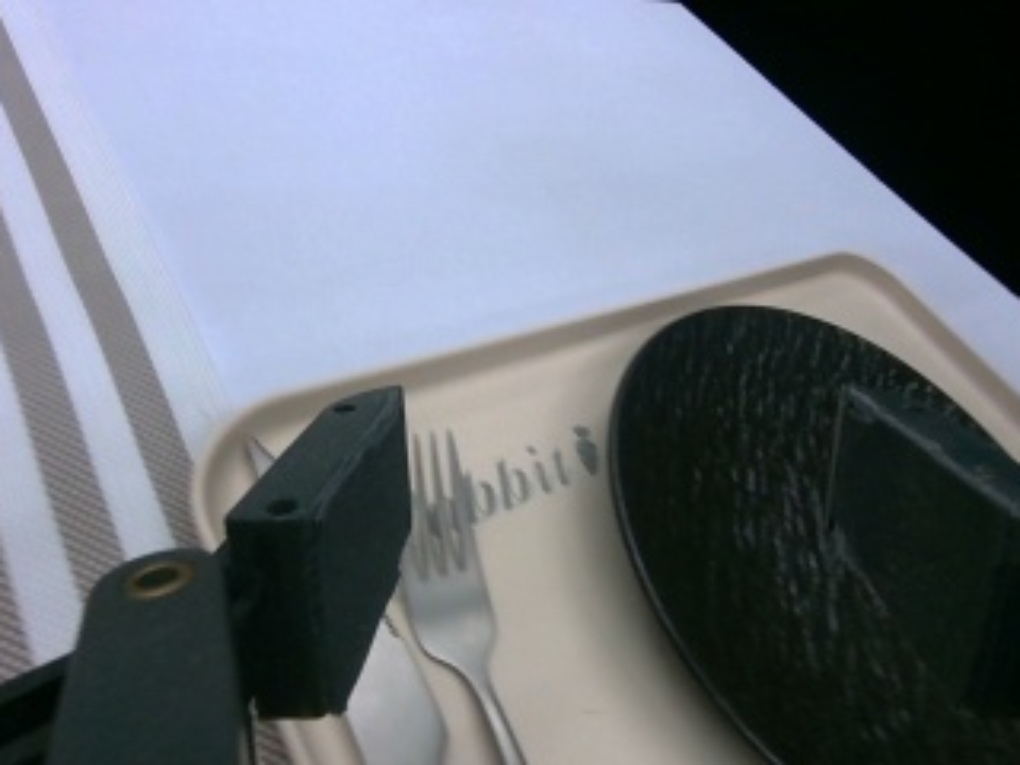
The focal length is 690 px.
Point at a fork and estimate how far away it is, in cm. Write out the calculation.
Position in the image: (438, 565)
Edge pixels: (410, 612), (485, 597)
Apparent size = √((485 - 410)² + (612 - 597)²) = 76 px
Physical size ≈ 2.2 cm
Distance from the camera = focal length · physical size / apparent size = 690 · 2.2 / 76 = 20.0 cm
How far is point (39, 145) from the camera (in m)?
0.253
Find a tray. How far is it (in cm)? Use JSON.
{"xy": [600, 693], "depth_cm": 19.8}
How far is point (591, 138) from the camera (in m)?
0.408
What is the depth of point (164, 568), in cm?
6.4
